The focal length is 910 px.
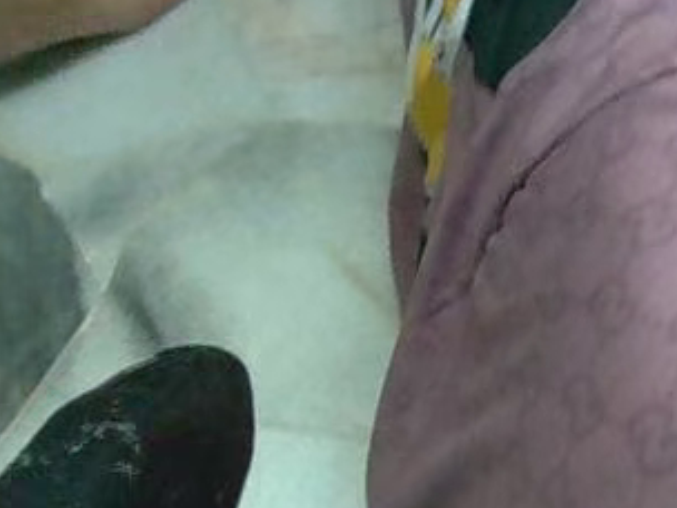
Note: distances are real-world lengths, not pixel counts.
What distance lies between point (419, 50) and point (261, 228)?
371 millimetres

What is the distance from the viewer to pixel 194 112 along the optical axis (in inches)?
34.94

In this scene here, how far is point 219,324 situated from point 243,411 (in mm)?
645

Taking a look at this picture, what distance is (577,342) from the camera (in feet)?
0.669

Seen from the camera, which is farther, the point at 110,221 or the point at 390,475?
the point at 110,221

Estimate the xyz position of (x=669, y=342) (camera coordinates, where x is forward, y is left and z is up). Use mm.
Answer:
(180, -69, -18)

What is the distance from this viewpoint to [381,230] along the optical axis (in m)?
0.761

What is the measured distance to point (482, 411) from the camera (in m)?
0.255

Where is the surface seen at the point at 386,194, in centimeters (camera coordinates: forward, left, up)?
(78.2, -4.2, 4.9)

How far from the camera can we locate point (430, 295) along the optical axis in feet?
1.083

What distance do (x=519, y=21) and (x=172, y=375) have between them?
0.239 m

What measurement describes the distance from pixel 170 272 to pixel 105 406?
0.713 meters

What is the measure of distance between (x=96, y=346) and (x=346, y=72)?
0.339 meters

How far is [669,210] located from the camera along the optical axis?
0.653 ft

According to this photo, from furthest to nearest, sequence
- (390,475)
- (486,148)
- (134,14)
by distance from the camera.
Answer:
1. (134,14)
2. (390,475)
3. (486,148)

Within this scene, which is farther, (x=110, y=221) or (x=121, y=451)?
(x=110, y=221)

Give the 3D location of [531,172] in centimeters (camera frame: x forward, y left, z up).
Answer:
(26.1, -5.6, 2.4)

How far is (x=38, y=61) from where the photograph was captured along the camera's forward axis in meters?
0.968

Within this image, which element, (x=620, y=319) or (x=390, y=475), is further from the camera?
(x=390, y=475)

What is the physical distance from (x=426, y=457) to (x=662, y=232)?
14.3 centimetres

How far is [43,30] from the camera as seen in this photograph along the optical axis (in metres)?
0.904

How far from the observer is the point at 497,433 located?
0.236 m

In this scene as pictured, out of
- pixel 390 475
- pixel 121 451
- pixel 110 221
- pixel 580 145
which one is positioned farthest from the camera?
pixel 110 221
